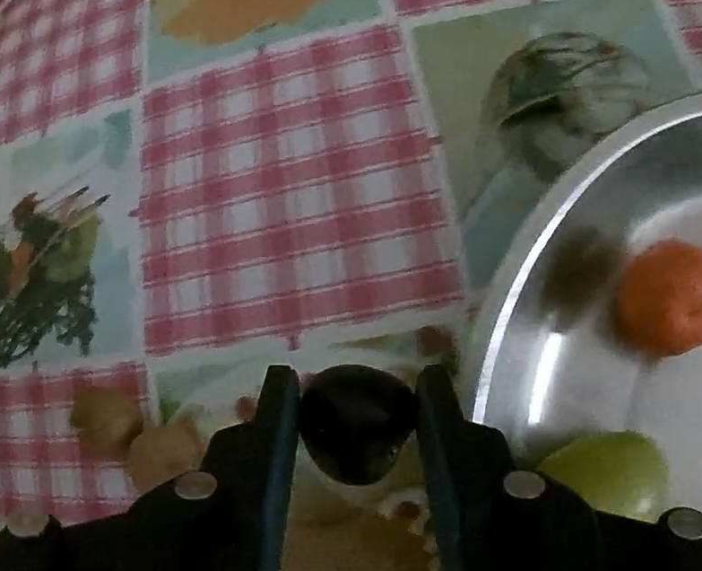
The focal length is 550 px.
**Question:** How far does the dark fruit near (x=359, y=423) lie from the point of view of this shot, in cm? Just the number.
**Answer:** 11.3

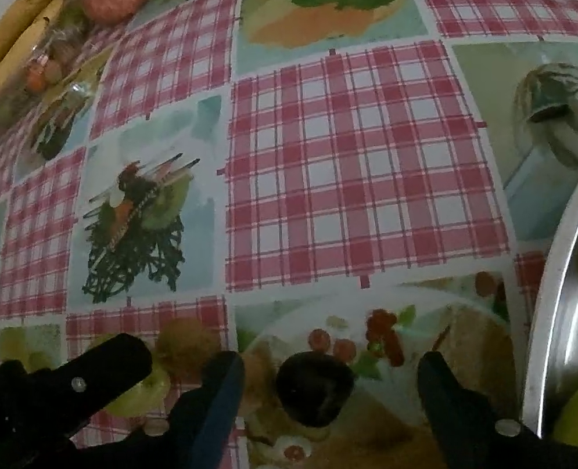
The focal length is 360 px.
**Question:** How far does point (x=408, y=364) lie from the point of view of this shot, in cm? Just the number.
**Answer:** 12.2

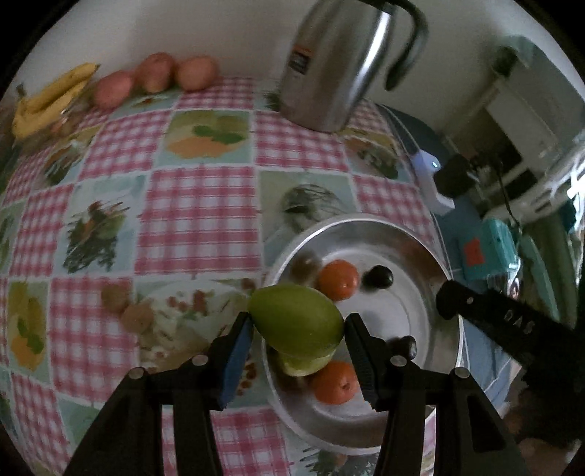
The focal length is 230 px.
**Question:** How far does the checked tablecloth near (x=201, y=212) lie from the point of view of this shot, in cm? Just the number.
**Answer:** 20.2

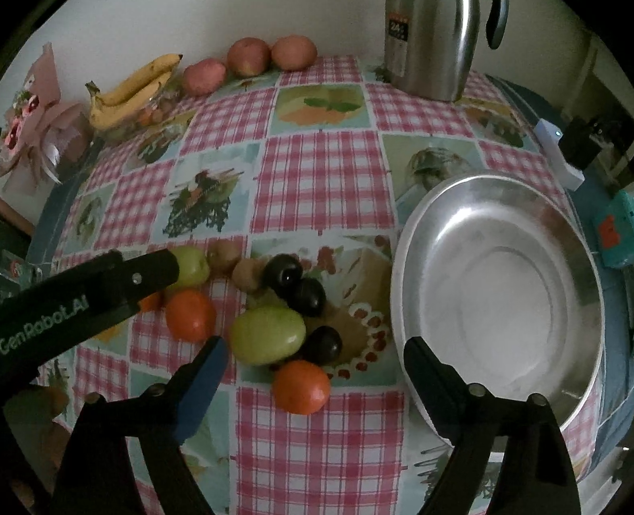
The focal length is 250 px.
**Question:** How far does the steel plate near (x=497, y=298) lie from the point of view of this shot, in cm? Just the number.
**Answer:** 16.0

